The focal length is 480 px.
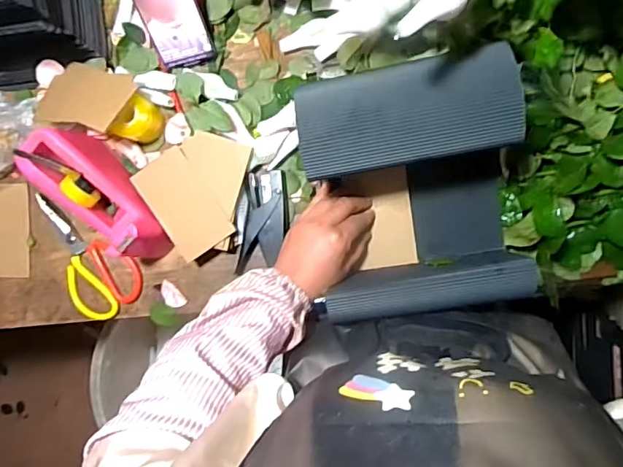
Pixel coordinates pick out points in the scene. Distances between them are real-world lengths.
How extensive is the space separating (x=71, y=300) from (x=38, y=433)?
1.390 m

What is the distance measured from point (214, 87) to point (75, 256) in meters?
0.313

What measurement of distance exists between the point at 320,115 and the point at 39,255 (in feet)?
1.651

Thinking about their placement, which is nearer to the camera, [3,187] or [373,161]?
[373,161]

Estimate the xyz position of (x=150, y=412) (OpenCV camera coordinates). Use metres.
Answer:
(-0.139, 0.155, 0.420)

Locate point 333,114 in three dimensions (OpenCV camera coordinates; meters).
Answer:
(0.021, -0.114, 0.466)

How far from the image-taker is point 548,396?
305 mm

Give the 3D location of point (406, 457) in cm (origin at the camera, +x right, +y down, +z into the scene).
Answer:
(5.2, 12.3, 26.6)

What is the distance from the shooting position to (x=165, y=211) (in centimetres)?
64.1

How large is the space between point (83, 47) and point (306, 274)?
1.392 feet

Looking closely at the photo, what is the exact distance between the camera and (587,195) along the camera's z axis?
605 millimetres

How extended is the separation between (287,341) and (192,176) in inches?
10.11

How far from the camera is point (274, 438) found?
320mm

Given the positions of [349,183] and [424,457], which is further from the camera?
[349,183]

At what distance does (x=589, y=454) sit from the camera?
0.263 metres

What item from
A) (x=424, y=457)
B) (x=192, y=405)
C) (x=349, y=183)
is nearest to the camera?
(x=424, y=457)

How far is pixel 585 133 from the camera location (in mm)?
575

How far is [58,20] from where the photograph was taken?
579mm

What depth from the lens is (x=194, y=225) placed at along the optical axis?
63.8cm

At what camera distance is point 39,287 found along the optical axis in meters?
0.718

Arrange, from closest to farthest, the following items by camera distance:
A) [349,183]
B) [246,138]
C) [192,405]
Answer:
[192,405] < [349,183] < [246,138]

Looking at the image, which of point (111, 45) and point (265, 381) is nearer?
point (265, 381)

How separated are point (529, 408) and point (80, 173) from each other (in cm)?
55.0
